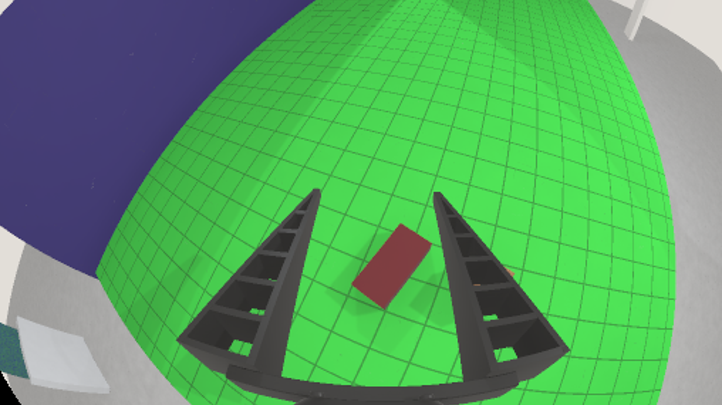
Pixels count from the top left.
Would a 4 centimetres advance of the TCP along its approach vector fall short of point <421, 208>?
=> yep
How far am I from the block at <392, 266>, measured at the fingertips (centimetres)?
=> Estimated at 9.4 centimetres.
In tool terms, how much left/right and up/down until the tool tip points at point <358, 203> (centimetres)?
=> 2.2 centimetres to the left and 7.9 centimetres down, roughly.
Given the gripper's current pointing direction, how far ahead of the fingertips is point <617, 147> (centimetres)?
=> About 13.0 centimetres along the axis.
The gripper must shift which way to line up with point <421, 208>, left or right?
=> Right, as far as I can tell.
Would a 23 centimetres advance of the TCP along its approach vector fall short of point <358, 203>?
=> nope
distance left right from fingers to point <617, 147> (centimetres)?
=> Around 37.0 centimetres to the right.
